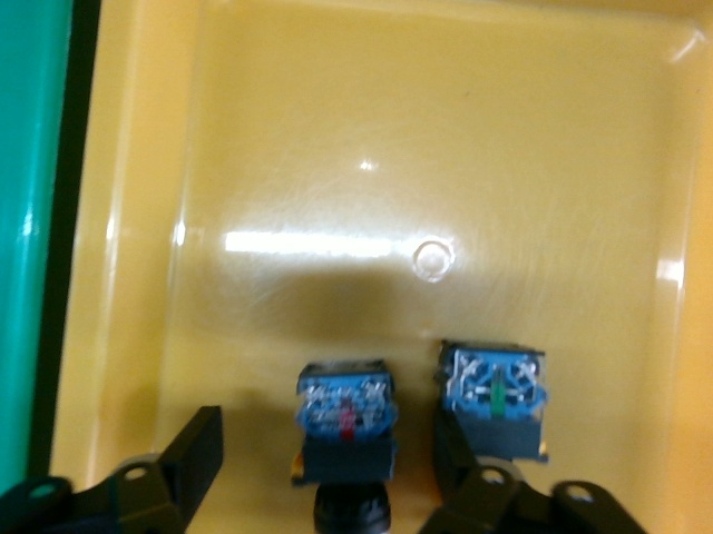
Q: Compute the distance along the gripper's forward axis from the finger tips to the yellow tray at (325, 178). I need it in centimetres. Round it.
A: 3 cm
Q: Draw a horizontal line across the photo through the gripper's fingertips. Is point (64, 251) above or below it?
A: above
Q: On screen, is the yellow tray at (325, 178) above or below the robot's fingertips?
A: above
